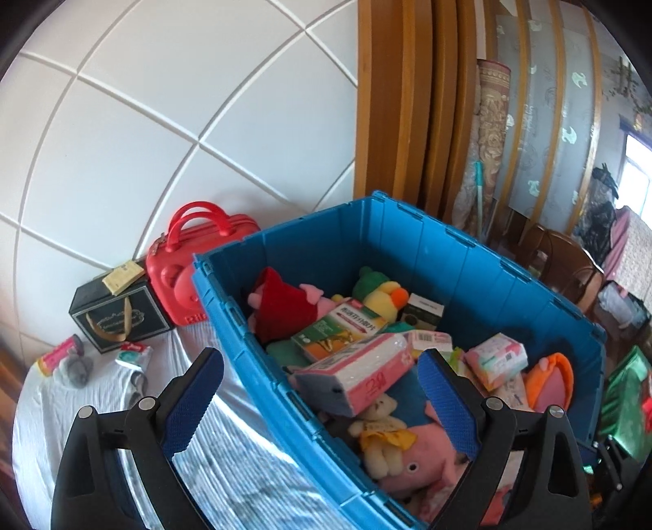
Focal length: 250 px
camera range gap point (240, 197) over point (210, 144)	12.6 centimeters
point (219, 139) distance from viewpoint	52.3 centimeters
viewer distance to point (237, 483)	33.1 centimeters
